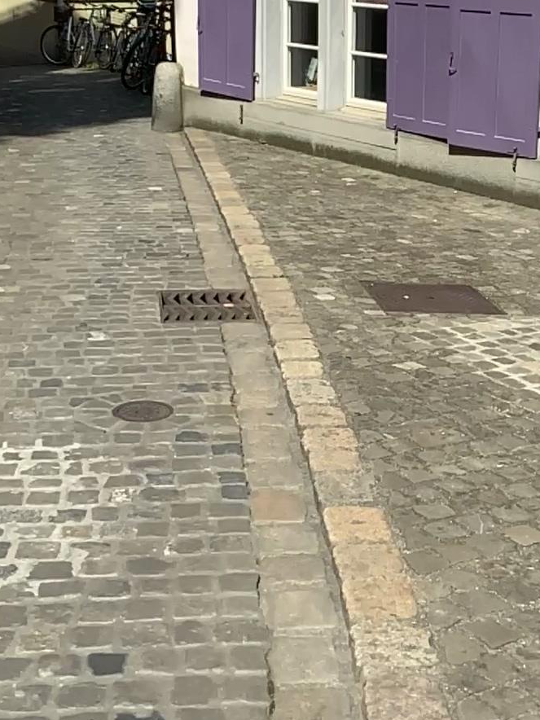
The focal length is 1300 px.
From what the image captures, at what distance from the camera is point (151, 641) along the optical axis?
267 cm

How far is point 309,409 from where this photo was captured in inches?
159

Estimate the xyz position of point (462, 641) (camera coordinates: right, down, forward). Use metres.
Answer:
(0.38, 0.56, 2.62)

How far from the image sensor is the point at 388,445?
3684 mm

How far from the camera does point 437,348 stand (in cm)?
470

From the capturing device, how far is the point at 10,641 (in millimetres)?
2666

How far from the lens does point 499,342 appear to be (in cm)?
480

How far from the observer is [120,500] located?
336cm

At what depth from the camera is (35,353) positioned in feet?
15.5

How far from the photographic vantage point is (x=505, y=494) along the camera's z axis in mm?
3356
